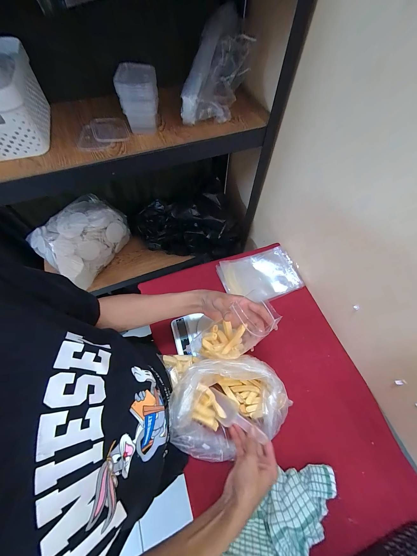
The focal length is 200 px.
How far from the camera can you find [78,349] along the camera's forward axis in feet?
0.876

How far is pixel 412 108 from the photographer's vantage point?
39.8cm

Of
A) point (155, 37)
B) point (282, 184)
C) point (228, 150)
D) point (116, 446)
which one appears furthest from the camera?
point (282, 184)

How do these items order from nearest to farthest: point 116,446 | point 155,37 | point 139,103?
point 116,446
point 155,37
point 139,103

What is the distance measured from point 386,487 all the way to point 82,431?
63.0cm

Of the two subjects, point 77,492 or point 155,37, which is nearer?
point 77,492

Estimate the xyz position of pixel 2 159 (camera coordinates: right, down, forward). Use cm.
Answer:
(-46.6, -26.7, 46.1)

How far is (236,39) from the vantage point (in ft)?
1.612

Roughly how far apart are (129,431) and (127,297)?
0.243 metres

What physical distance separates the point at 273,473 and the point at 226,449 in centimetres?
11.2

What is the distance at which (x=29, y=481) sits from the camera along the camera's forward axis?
16.6cm

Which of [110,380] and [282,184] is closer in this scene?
[110,380]

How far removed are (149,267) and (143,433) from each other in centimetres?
68.0

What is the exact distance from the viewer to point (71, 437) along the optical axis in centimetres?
21.4

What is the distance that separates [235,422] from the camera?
444mm

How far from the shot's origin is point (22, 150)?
456 millimetres

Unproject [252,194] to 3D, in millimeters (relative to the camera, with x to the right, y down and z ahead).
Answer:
(163, -307, 754)

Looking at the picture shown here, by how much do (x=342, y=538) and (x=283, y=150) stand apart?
914 millimetres

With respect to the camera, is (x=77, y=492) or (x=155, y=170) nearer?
(x=77, y=492)

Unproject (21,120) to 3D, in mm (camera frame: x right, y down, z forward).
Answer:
(-375, -316, 409)

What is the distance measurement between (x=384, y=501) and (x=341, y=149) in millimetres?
788

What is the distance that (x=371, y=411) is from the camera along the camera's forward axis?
52.6 centimetres

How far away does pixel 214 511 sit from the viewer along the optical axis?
0.338 metres
